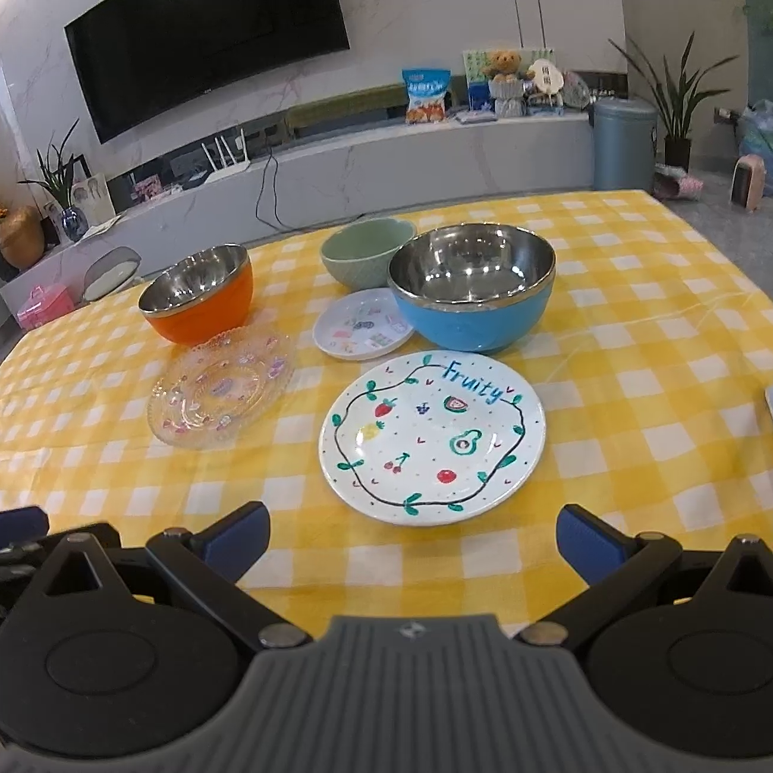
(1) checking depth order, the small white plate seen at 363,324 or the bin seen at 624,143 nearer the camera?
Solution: the small white plate
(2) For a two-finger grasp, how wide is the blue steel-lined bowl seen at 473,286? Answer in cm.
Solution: approx. 11.1 cm
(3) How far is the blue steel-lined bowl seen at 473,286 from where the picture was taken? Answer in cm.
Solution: approx. 34.3 cm
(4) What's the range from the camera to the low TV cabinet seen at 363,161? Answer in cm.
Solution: approx. 147.7 cm
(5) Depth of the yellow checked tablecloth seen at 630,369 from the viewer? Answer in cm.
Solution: approx. 30.2 cm
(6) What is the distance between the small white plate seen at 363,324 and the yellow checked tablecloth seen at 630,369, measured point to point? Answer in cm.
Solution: approx. 22.6 cm
